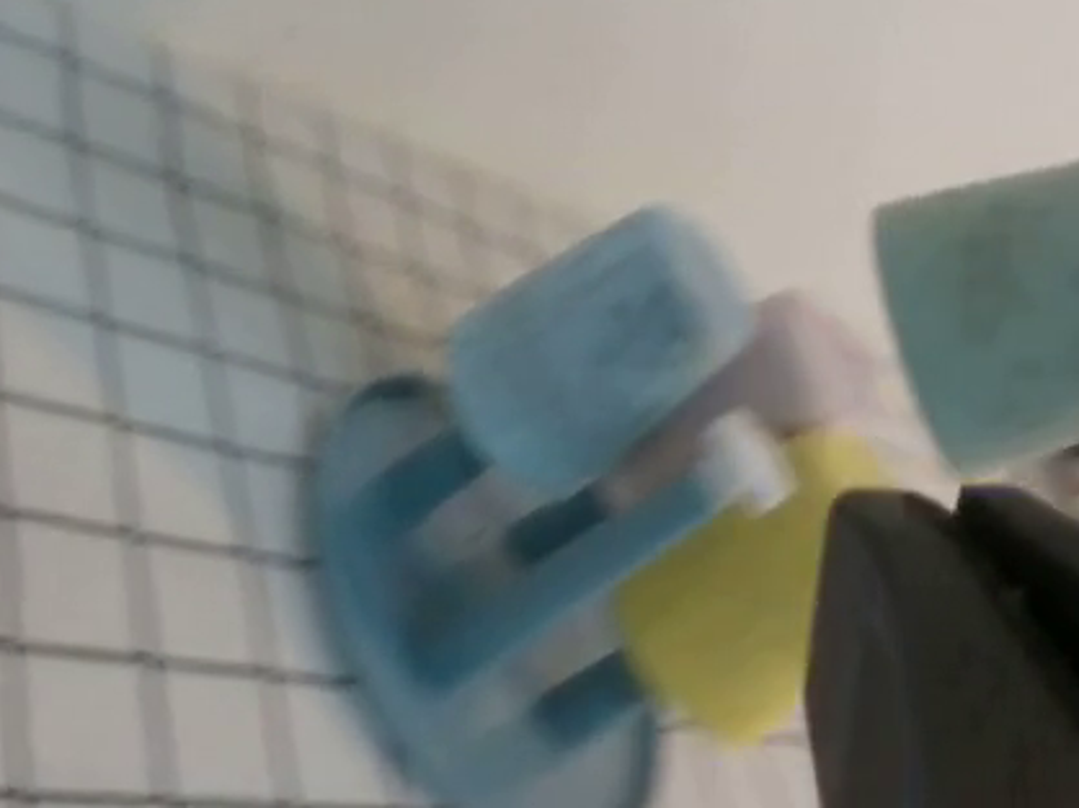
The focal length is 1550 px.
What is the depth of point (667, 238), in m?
0.526
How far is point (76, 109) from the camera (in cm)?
62.4
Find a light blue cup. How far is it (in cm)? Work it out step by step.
Position in the image: (574, 362)
Edge pixels: (468, 438), (726, 266)
Apparent size = sqrt((726 - 468)^2 + (438 - 266)^2) = 310 px
Actual size: about 10.7 cm
Distance = focal length * actual size / apparent size = 1550 * 10.7 / 310 = 53.5 cm
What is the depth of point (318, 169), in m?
0.731
